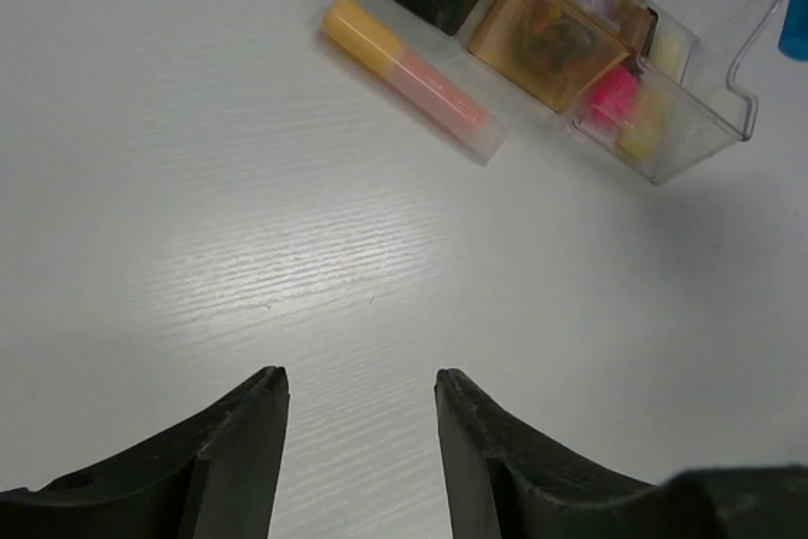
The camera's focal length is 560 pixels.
What would the orange marker measure tip to tip? Answer in centimeters.
Approx. 11.6 cm
Not the length, the width: how wide is the orange marker? Answer in centimeters.
Approx. 2.1 cm
